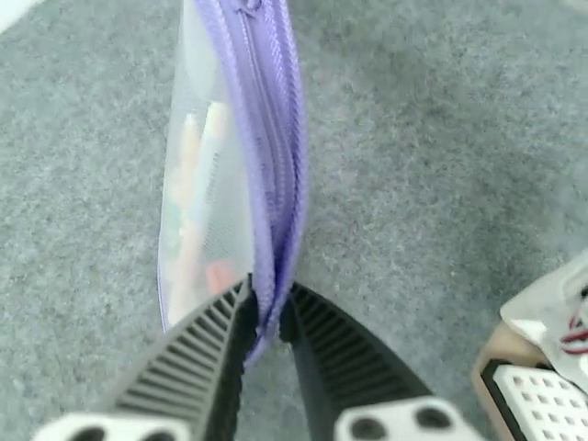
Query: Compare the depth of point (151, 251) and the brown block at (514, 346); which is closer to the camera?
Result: brown block at (514, 346)
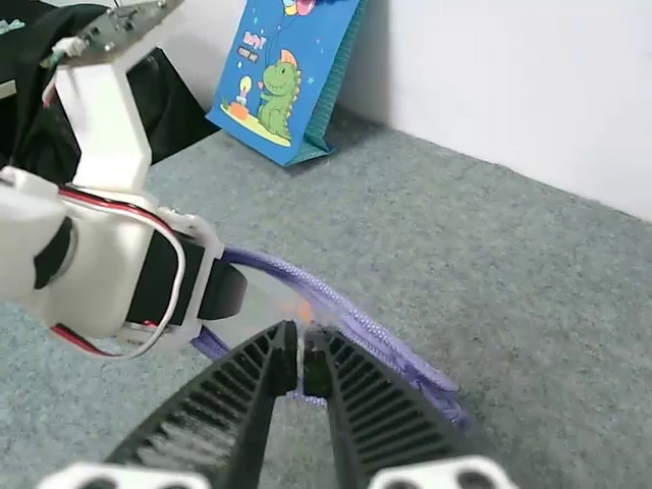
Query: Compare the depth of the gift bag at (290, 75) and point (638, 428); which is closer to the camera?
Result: point (638, 428)
